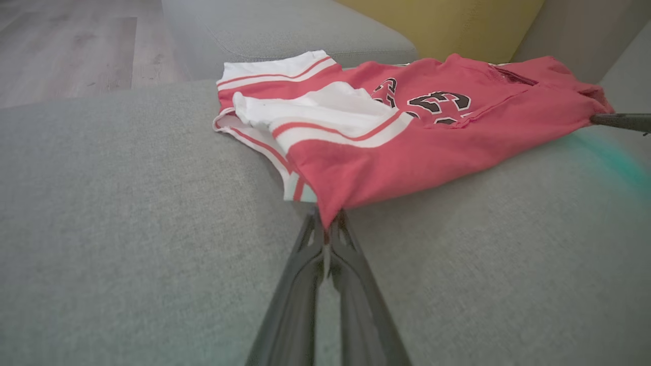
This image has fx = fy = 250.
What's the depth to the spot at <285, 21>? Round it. About 57 centimetres.
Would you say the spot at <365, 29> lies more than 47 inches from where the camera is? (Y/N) N
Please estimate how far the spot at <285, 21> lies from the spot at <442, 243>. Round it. About 62 centimetres, straight-line.
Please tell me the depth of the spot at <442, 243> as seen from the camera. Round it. The camera is 16 centimetres from the spot at <442, 243>.
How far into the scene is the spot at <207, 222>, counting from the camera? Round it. About 15 centimetres.
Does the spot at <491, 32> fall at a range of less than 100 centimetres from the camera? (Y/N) Y
